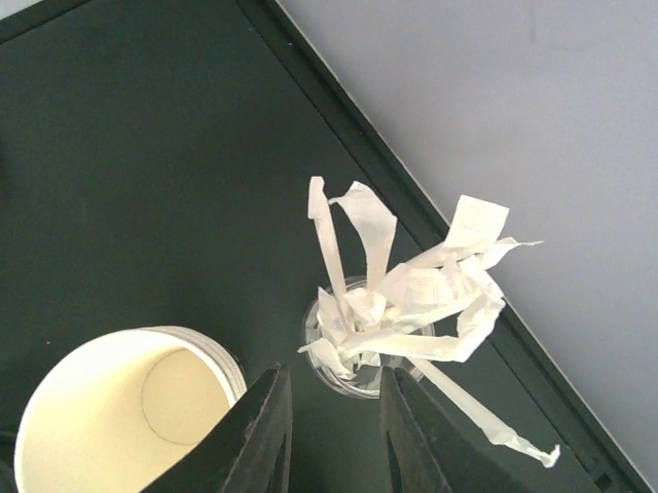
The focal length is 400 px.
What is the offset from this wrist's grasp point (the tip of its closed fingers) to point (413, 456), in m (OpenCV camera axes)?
(0.013, 0.003, -0.026)

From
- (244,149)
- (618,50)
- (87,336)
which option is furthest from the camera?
(244,149)

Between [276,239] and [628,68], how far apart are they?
0.831 feet

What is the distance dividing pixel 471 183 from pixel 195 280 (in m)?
0.240

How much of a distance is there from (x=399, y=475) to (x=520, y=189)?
253 mm

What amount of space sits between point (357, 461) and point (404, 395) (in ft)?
0.903

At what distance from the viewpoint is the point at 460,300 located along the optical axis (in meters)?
0.117

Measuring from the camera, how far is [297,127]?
0.365m

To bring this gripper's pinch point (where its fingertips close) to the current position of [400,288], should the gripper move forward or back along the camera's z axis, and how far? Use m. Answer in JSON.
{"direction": "forward", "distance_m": 0.027}

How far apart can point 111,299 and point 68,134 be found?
151 mm

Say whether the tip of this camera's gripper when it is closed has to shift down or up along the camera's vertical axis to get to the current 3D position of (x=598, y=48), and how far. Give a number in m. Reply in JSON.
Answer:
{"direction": "up", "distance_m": 0.127}

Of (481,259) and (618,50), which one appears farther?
(618,50)

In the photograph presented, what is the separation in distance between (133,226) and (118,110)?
108mm

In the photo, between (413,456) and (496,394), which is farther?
(496,394)

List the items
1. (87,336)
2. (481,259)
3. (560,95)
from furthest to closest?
(87,336) > (560,95) > (481,259)

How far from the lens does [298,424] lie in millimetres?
317

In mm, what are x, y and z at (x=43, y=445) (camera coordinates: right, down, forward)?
(-116, 82, 165)

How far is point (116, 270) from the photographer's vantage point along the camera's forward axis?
0.326 meters

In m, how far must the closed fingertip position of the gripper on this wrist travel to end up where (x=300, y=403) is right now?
0.243

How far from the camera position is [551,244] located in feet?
0.958

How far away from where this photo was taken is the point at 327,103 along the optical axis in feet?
1.255

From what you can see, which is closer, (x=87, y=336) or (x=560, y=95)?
(x=560, y=95)

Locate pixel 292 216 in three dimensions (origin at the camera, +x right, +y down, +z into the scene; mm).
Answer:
(-28, -27, 349)

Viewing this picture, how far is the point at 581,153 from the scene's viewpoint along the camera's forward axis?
0.228m

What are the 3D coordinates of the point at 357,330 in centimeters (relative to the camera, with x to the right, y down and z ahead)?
(1.1, 2.7, 13.2)

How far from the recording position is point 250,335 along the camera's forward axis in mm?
326

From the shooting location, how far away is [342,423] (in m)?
0.320
